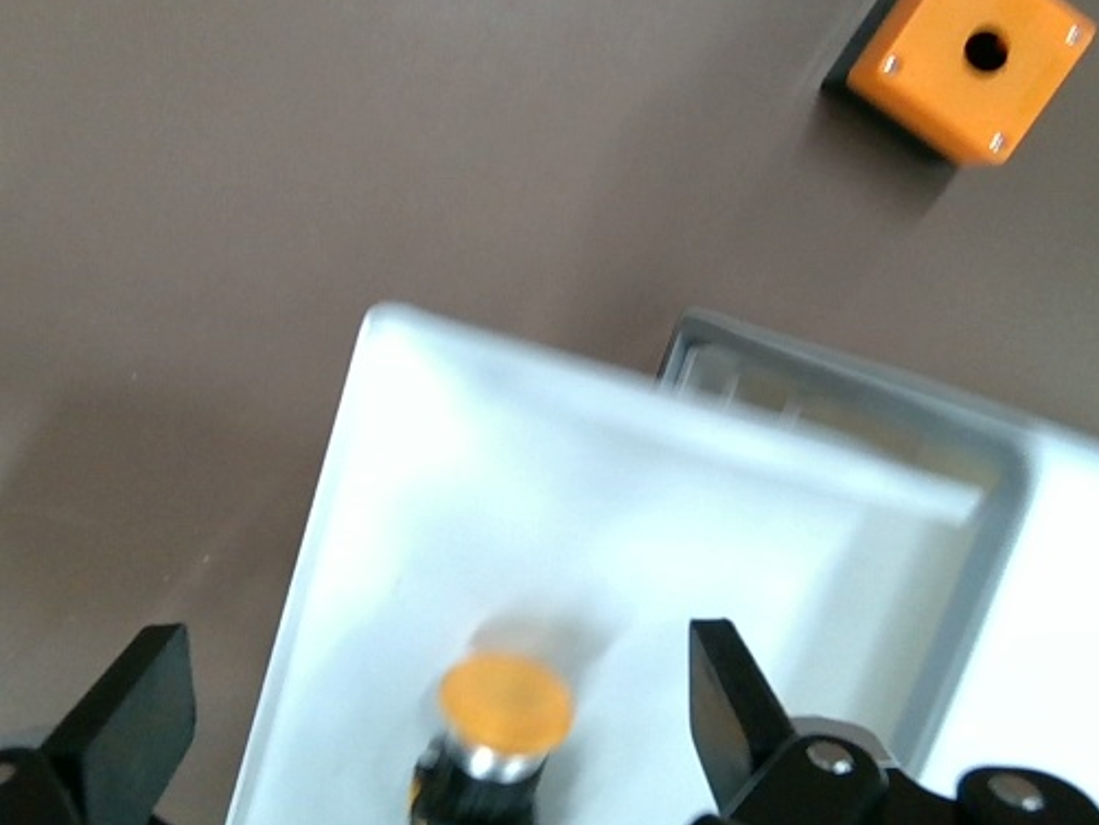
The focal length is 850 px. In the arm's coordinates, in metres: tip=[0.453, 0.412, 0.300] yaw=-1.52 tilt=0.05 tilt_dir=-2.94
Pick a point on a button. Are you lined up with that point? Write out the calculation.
Button: pixel (508, 707)
Where the gripper would land: (454, 480)
Error right in the picture ≈ 0.015 m
Error up in the picture ≈ -0.067 m
Picture right, in the arm's axes = (cos(yaw), sin(yaw)) = (cos(-1.52), sin(-1.52)) = (0.051, -0.999)
Picture up, in the arm's axes = (-sin(yaw), cos(yaw)) = (0.999, 0.051)
Move = error right × picture right + error up × picture up = 0.015 × (0.051, -0.999) + (-0.067) × (0.999, 0.051) = (-0.066, -0.018) m
Goal = tip + move = (0.453, 0.412) + (-0.066, -0.018) = (0.387, 0.394) m
Distance to move = √((-0.066)² + (-0.018)²) = 0.068 m
Lined up (within 0.02 m)? 0.068 ≥ 0.02, so no
